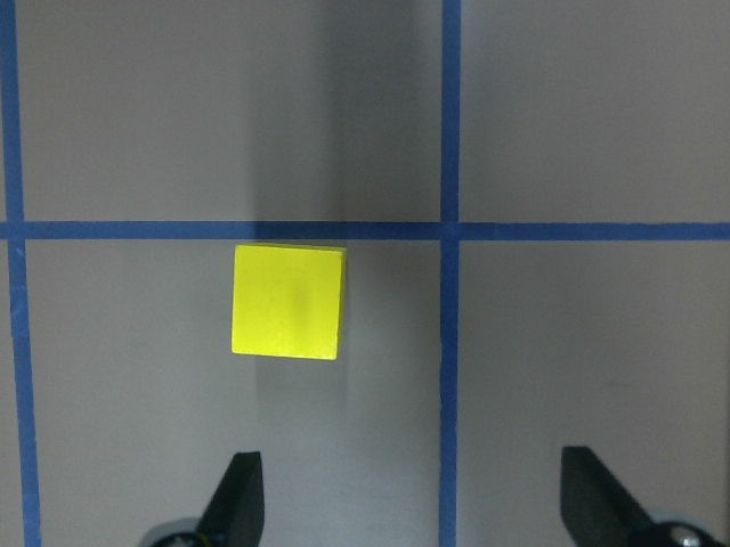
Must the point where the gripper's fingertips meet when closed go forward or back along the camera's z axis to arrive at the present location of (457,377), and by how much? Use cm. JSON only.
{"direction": "forward", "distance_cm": 13.6}

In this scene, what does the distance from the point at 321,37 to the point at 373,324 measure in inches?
6.20

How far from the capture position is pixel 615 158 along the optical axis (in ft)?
0.939

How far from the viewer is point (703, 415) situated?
0.973 feet

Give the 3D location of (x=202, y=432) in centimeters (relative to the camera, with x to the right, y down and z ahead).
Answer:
(-9.4, 8.9, 29.9)

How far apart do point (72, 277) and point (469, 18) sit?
25.8cm

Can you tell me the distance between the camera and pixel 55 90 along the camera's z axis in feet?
0.934

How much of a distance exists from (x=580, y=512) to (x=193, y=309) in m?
0.224

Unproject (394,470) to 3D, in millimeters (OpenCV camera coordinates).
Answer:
(15, 110, 300)

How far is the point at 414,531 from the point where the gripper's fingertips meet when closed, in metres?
0.169

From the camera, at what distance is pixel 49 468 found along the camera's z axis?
301mm

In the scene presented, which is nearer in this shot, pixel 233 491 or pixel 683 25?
pixel 233 491

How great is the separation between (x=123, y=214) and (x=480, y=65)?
0.688ft

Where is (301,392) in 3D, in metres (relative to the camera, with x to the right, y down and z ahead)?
(-0.037, 0.066, 0.298)

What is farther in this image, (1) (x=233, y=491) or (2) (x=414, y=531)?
(2) (x=414, y=531)

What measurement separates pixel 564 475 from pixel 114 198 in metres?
0.259

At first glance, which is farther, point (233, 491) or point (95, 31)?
point (95, 31)

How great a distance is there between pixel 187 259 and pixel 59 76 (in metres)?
0.119

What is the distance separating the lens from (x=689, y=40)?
281 mm

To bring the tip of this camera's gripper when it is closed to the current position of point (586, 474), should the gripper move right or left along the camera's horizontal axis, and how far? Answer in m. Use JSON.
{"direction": "right", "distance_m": 0.041}

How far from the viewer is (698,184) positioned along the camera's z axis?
0.942ft

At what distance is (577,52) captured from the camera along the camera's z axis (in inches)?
11.09

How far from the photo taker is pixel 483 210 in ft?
0.947

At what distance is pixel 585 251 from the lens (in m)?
0.290

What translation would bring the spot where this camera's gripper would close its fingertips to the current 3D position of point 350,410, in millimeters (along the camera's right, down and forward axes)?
(-22, 19, 138)
